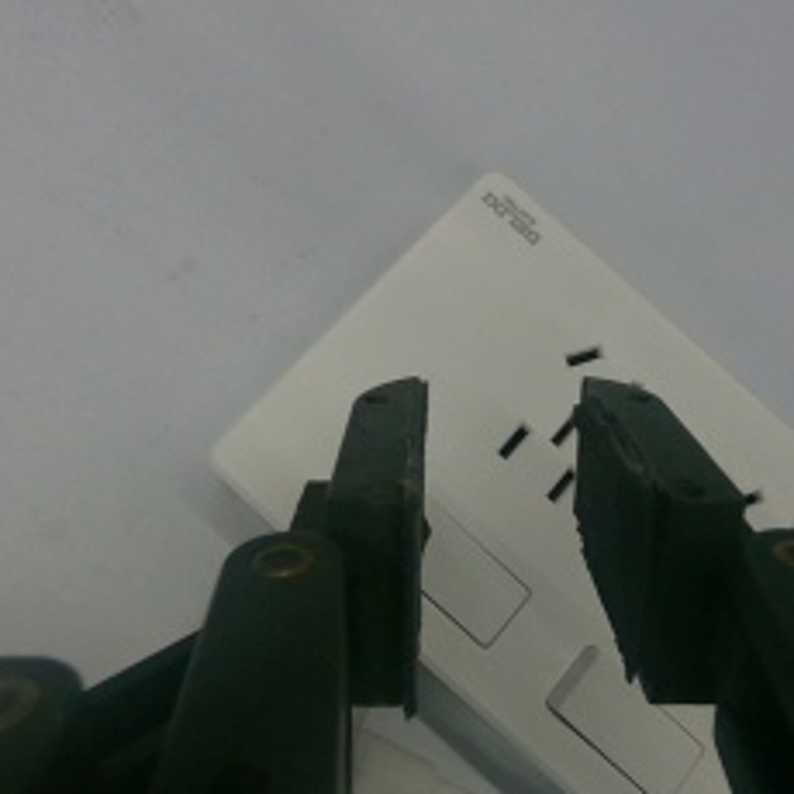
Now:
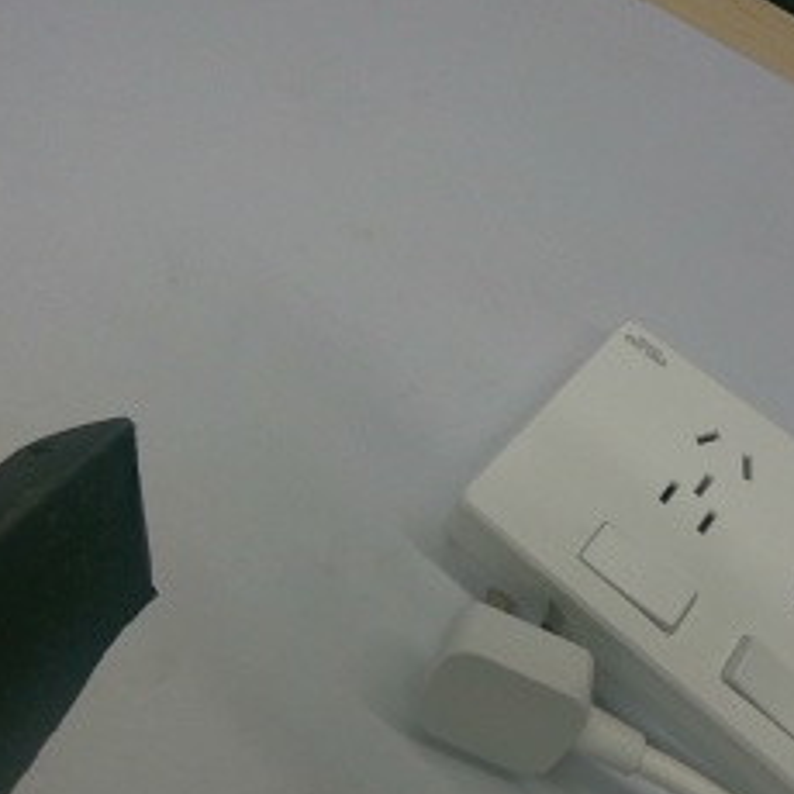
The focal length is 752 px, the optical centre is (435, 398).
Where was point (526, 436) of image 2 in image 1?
[312, 363]
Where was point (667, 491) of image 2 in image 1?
[513, 440]
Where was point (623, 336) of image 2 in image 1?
[479, 197]
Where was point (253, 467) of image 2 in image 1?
out of view
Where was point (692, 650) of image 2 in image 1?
[515, 669]
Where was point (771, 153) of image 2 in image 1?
out of view
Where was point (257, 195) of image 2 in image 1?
out of view
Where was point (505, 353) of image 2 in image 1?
[327, 208]
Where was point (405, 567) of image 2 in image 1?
[164, 530]
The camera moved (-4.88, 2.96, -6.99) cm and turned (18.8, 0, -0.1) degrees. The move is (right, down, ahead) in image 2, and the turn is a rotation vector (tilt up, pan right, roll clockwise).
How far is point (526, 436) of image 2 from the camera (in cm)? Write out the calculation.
Same point in image 1: (312, 363)
Lens distortion: small
Without the rotation = (312, 363) rotated by (-18.8, 0, 0.1) degrees = (307, 615)
Shift in x = 307 - 526 = -219 px
Pixels from centre = 307 - 435 = -128 px
Depth = (focal length * move right - pixels from centre * move ahead) / shift = (752 * (-4.88) - (-128) * (-6.99)) / (-219) = (-3669.76 - 894.72) / (-219) = -4564.48 / (-219) = 20.8 cm
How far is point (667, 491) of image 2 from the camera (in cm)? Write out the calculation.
Same point in image 1: (513, 440)
Lens distortion: small
Without the rotation = (513, 440) rotated by (-18.8, 0, 0.1) degrees = (519, 702)
Shift in y = 702 - 491 = 211 px
Pixels from centre = 702 - 398 = 304 px
Depth = (focal length * move down - pixels from centre * move ahead) / shift = (752 * 2.96 - 304 * (-6.99)) / 211 = (2225.92 - (-2124.96)) / 211 = 4350.88 / 211 = 20.6 cm
